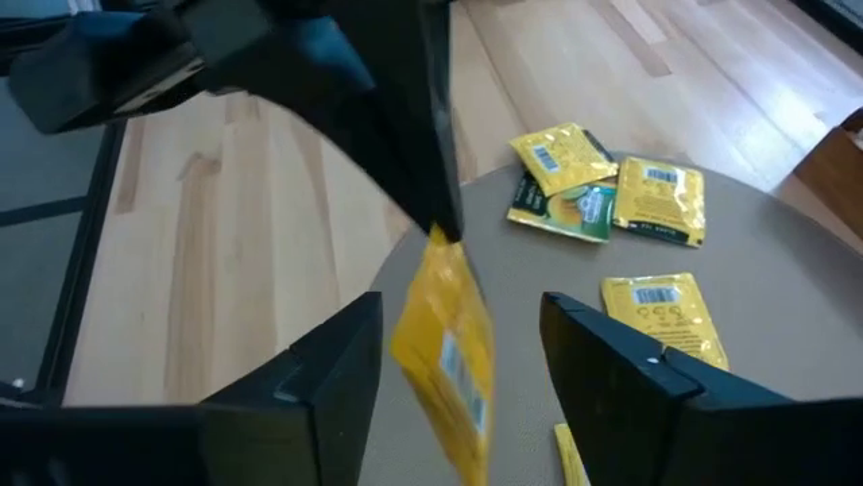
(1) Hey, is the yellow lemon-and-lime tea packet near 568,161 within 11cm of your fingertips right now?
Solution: nope
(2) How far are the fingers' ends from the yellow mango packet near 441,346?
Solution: 11mm away.
